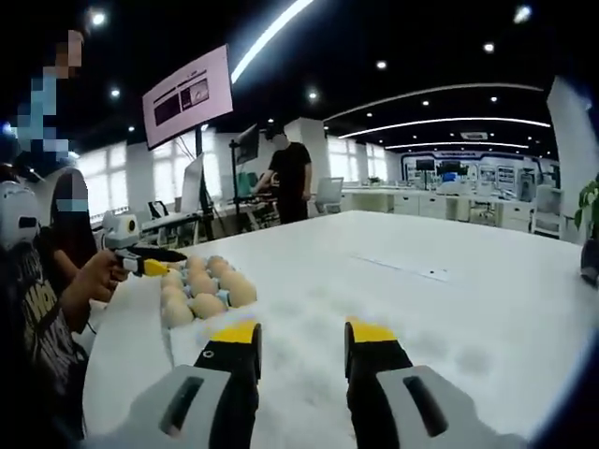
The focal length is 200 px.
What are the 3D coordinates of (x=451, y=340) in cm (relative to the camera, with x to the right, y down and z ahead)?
(15.7, 11.5, 14.0)

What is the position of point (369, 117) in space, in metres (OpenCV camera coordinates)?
(1.738, -2.962, 4.321)

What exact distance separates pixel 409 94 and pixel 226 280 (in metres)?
4.45

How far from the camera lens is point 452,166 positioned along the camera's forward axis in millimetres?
3901

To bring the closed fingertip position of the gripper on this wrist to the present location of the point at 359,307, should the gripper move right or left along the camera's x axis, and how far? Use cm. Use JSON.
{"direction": "right", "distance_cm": 6.1}

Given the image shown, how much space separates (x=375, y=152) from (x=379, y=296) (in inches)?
257.92

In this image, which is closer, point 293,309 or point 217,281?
point 293,309

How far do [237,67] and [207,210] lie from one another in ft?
7.29

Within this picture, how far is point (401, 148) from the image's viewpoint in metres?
5.72

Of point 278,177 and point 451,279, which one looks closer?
point 451,279

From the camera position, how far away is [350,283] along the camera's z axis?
340 mm

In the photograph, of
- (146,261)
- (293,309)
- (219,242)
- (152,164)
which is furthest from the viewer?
(152,164)

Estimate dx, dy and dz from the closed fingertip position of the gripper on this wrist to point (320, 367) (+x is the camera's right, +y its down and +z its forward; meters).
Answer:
(0.005, 0.064, 0.015)

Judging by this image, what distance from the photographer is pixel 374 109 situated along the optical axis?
12.778 ft

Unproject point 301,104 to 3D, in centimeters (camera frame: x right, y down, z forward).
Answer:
(-1.2, -273.8, 363.4)

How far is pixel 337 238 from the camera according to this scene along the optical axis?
0.63 meters

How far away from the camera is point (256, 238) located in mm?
719

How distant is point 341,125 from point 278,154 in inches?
145.89

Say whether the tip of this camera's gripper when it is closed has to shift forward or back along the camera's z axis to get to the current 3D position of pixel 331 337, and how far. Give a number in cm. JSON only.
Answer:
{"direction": "forward", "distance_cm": 5.2}

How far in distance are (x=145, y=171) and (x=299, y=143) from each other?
138.18 inches

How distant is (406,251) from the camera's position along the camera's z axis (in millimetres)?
459

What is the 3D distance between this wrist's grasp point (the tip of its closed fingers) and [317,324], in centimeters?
8.8

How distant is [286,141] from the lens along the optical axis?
2127 millimetres

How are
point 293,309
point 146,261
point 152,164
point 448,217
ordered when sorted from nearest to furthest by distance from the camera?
point 293,309 → point 146,261 → point 448,217 → point 152,164

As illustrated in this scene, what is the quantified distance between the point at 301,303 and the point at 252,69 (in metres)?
3.43

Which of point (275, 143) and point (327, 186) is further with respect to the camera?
point (327, 186)

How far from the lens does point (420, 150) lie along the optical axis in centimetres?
529.8
